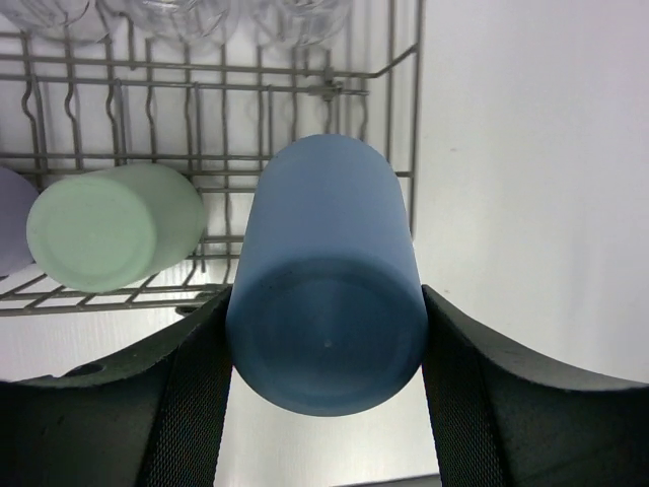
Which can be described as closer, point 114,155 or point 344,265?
point 344,265

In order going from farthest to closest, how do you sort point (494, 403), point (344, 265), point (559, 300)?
point (559, 300), point (344, 265), point (494, 403)

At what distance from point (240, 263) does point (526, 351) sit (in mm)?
83

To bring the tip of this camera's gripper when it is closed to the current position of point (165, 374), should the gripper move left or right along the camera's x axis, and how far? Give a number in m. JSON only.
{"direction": "left", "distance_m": 0.031}

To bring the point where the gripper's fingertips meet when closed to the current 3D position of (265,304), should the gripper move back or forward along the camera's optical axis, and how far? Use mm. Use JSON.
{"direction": "back", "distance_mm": 39}

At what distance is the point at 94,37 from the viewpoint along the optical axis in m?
0.302

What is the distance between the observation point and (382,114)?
0.353 m

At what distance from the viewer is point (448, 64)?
0.356 m

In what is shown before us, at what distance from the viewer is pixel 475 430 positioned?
0.087 meters

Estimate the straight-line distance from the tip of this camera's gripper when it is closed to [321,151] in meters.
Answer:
0.058

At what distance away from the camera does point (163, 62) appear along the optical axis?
1.027 ft

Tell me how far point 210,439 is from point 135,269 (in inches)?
4.95

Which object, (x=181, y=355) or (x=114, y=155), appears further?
(x=114, y=155)

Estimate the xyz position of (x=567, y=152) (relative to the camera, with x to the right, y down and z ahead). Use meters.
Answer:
(0.235, -0.092, 0.391)

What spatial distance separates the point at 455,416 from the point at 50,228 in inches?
7.86

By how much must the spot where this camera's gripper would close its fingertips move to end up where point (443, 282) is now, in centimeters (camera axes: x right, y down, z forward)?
(11.3, 1.8, 24.2)

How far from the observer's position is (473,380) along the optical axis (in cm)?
8.8

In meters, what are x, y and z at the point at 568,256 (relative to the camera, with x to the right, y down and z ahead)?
(0.248, 0.011, 0.411)

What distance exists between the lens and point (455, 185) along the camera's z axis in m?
0.376

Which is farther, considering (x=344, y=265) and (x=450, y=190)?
(x=450, y=190)

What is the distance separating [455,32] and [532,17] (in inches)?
3.04

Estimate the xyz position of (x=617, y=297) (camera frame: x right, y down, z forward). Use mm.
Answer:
(314, 57, 431)

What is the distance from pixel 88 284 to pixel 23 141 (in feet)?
0.606

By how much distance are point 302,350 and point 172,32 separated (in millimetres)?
265

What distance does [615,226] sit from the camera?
41.5cm

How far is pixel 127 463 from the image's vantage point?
0.221 feet

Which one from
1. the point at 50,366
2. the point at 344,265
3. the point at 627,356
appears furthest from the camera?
the point at 627,356
